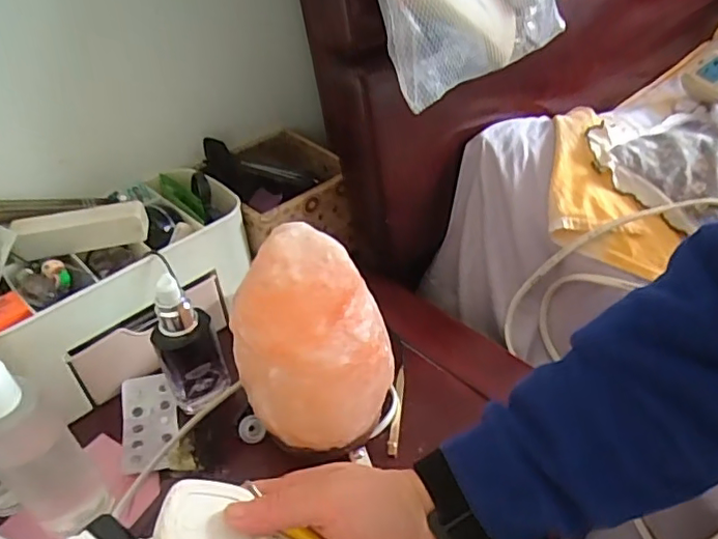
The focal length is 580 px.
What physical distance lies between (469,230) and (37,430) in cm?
40.6

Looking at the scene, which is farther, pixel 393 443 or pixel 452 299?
pixel 452 299

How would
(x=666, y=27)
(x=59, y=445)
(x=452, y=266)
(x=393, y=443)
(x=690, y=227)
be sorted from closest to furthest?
1. (x=59, y=445)
2. (x=393, y=443)
3. (x=690, y=227)
4. (x=452, y=266)
5. (x=666, y=27)

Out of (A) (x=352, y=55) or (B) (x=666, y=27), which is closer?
(A) (x=352, y=55)

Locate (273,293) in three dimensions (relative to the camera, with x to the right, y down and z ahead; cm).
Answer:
(-5.0, 1.4, 34.1)

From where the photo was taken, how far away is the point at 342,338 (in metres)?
0.362

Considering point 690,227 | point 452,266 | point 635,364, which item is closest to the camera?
point 635,364

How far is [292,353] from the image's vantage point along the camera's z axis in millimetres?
353

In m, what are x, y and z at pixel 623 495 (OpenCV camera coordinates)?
(0.139, 0.119, 0.301)

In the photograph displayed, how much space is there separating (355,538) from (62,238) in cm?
31.4

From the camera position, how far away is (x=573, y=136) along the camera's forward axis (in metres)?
0.581

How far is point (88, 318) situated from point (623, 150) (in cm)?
50.3

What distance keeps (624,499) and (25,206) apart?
0.469 m

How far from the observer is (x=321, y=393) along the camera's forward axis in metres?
0.372

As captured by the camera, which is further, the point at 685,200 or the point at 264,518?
the point at 685,200

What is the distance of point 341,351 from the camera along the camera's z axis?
1.188 feet

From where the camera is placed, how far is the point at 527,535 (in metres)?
0.317

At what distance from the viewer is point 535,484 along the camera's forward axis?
0.306 m

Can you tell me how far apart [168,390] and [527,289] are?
34.2 cm

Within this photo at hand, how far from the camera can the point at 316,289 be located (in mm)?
341

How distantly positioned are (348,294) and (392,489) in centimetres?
11.6

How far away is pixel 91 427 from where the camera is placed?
0.471 meters

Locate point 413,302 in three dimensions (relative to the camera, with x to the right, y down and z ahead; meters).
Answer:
(0.055, 0.033, 0.581)
